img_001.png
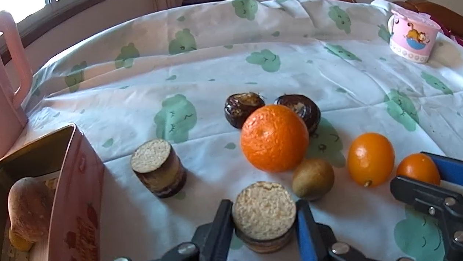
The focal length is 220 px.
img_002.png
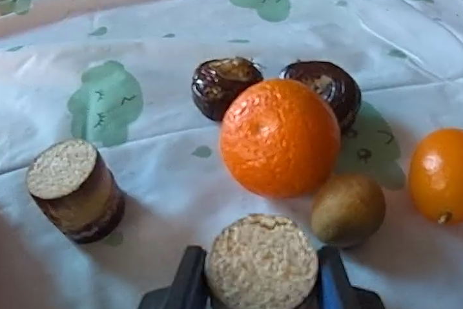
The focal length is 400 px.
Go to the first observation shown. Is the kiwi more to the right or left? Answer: Right
